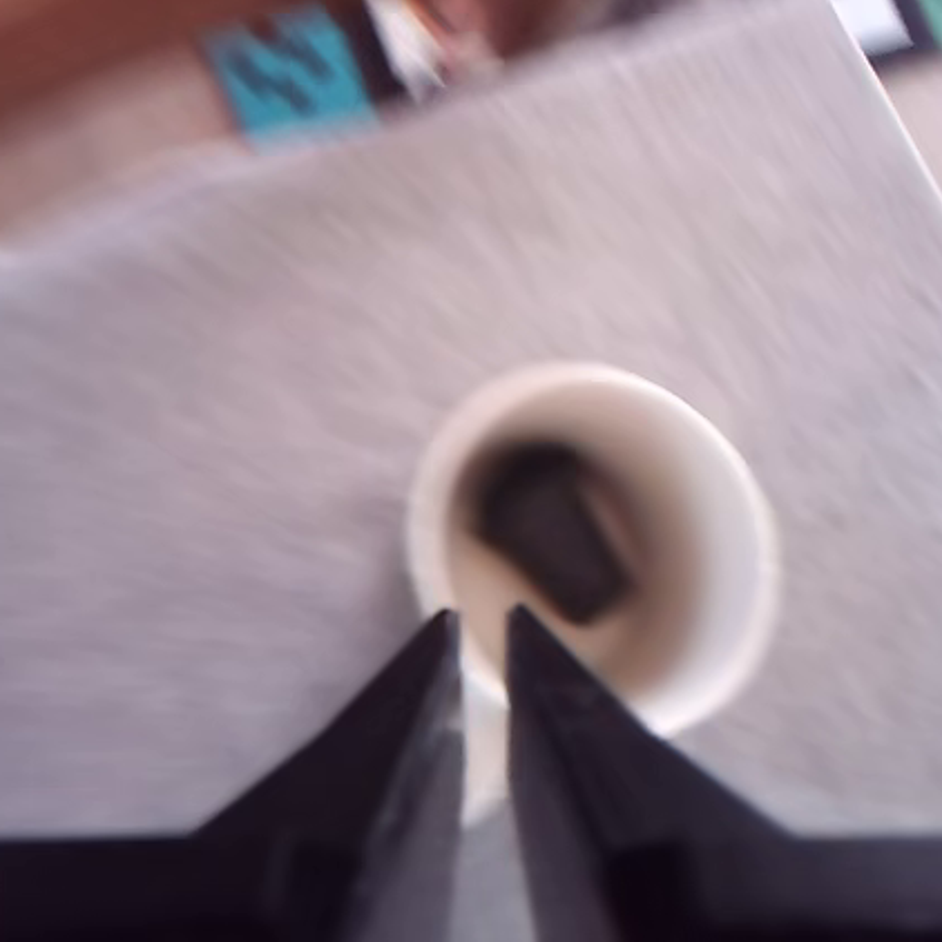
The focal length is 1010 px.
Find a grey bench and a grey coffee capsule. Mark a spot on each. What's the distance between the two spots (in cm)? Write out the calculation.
Grey bench: at (56, 518), depth ≈ 28.4 cm
Grey coffee capsule: at (550, 527), depth ≈ 30.3 cm
Difference in the image plane ≈ 14.1 cm
Depth difference = 30.3 − 28.4 = 1.9 cm
Total distance = √(difference in the image plane² + depth difference²) = √(14.1² + 1.9²) = 14.2 cm
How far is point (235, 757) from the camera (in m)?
0.282
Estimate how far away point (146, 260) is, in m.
0.302
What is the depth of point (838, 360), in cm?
34.1
